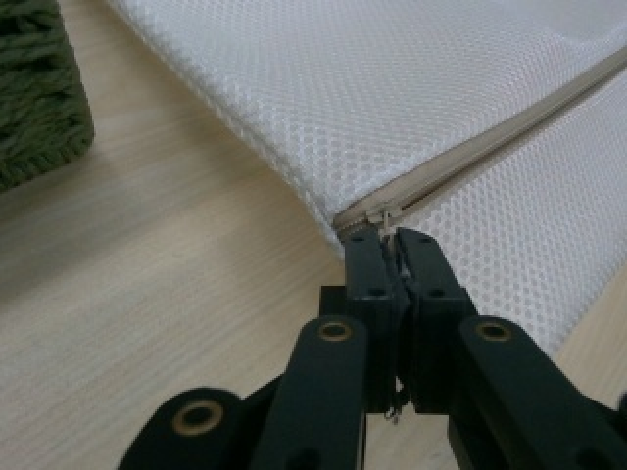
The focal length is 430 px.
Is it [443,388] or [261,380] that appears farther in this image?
[261,380]

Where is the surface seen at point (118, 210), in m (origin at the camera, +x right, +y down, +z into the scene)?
(-0.070, -0.009, 0.161)

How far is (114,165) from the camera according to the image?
0.553 feet

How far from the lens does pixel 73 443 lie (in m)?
0.12

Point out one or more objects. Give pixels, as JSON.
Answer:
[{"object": "closed zipper", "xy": [506, 141]}]

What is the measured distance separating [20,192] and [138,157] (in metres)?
0.04

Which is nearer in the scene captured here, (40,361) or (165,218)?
(40,361)

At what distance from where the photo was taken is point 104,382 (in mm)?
134

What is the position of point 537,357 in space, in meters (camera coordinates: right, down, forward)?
(0.034, 0.018, 0.061)

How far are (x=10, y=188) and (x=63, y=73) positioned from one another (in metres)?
0.05

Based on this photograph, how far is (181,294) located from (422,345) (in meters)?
0.10

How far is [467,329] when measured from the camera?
69mm

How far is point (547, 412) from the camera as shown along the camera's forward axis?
0.165ft

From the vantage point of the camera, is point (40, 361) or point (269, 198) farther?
point (269, 198)

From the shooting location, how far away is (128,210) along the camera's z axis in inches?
6.36

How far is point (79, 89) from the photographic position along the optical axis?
140mm

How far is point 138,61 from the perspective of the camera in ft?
0.64
